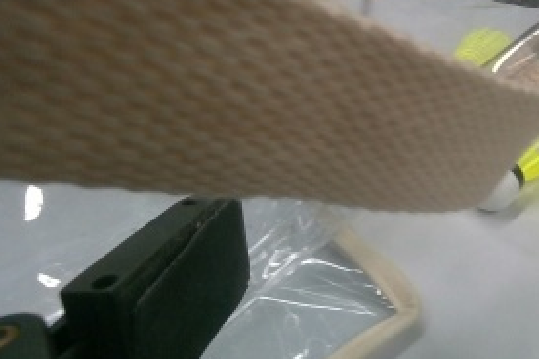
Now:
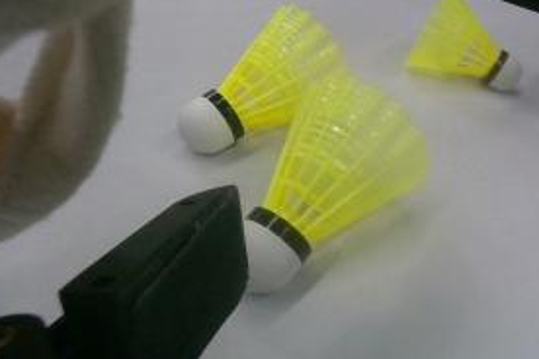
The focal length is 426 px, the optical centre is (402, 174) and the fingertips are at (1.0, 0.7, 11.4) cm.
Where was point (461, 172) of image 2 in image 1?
out of view
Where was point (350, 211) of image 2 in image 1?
out of view
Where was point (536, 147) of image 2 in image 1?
out of view
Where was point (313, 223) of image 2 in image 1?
[531, 161]
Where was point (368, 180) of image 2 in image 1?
out of view
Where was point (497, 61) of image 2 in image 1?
out of view
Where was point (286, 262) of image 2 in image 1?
[513, 187]
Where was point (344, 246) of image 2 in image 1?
[534, 192]
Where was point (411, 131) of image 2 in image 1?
out of view
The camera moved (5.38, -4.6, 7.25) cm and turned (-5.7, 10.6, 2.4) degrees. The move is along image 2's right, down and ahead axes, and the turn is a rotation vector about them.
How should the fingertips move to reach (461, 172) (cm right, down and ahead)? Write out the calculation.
Match in image 1: out of view, so can't triangulate
Estimated depth ≈ 23.2 cm
Right of the camera = (x - centre x) * depth / focal length = (461 - 402) * 23.2 / 426 = 3.2 cm
Down from the camera = (y - centre y) * depth / focal length = (172 - 174) * 23.2 / 426 = -0.1 cm
From the fingertips = (right, down, depth) - fingertips = (3.2, -0.1, 23.2) - (1.0, 0.7, 11.4) = (2.2, -0.8, 11.8) cm
Between the fingers? no
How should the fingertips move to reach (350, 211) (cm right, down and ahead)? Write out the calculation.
Match in image 1: out of view, so can't triangulate
Estimated depth ≈ 16.1 cm
Right of the camera = (x - centre x) * depth / focal length = (350 - 402) * 16.1 / 426 = -2.0 cm
Down from the camera = (y - centre y) * depth / focal length = (211 - 174) * 16.1 / 426 = 1.4 cm
From the fingertips = (right, down, depth) - fingertips = (-2.0, 1.4, 16.1) - (1.0, 0.7, 11.4) = (-3.0, 0.7, 4.7) cm
Between the fingers? no
